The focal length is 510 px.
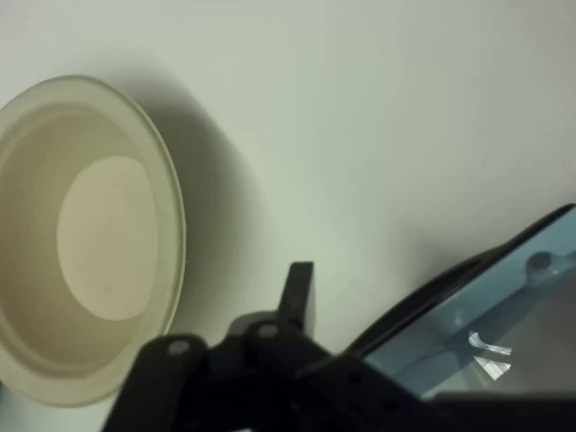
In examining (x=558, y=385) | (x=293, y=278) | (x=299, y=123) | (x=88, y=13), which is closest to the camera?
(x=293, y=278)

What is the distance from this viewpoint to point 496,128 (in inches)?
7.53

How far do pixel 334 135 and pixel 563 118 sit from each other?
94mm

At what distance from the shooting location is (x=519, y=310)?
0.505 ft

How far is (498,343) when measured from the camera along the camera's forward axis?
190mm

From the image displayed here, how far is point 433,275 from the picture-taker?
203 millimetres

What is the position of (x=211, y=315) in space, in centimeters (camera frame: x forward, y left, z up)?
(26.1, 3.7, -5.0)

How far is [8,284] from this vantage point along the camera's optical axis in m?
0.300

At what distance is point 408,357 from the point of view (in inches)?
6.33

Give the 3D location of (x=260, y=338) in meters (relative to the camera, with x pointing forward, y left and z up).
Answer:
(0.114, 0.006, -0.027)

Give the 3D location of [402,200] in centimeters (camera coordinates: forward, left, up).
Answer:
(21.1, -4.8, 0.6)

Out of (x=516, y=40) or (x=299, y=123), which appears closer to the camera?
(x=516, y=40)

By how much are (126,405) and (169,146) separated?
196mm

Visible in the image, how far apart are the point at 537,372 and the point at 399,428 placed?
132 mm

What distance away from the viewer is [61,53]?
319 mm

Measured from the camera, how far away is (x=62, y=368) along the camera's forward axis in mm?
267

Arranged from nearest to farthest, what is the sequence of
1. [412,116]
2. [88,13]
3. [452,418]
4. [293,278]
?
[452,418] < [293,278] < [412,116] < [88,13]

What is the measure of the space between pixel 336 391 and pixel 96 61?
0.892ft

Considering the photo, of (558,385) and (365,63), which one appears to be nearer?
(558,385)

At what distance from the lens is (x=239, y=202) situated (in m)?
0.253

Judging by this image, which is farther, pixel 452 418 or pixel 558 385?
pixel 558 385

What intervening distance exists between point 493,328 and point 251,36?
0.572 ft
